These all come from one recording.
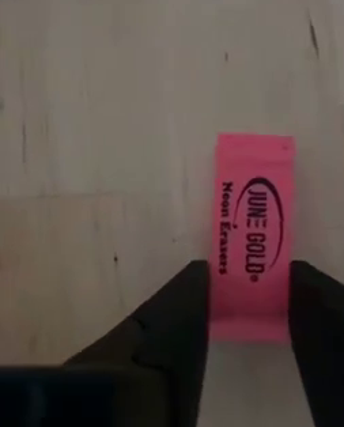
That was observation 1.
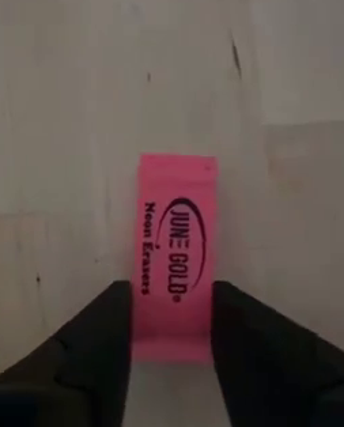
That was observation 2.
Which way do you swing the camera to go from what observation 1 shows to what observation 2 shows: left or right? right
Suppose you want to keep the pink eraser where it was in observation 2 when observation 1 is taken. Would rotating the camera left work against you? yes
